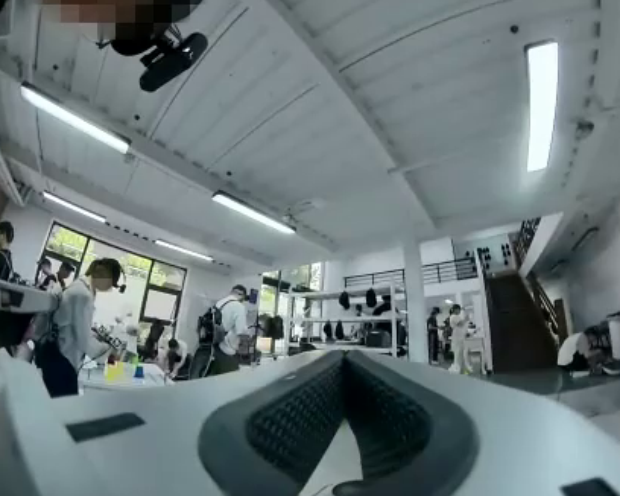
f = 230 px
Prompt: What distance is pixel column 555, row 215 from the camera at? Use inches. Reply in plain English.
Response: The range from the camera to pixel column 555, row 215 is 90.2in.

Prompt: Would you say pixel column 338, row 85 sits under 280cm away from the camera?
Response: yep

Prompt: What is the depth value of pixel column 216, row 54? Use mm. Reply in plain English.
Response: In this image, the depth of pixel column 216, row 54 is roughly 1313mm.

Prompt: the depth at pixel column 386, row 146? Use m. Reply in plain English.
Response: Pixel column 386, row 146 appears at a camera distance of 1.842m.

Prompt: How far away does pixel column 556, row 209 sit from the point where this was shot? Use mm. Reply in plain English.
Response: In this image, the depth of pixel column 556, row 209 is roughly 1962mm.

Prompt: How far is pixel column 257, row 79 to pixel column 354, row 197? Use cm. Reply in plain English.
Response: The estimated distance from pixel column 354, row 197 to pixel column 257, row 79 is 179.5cm.

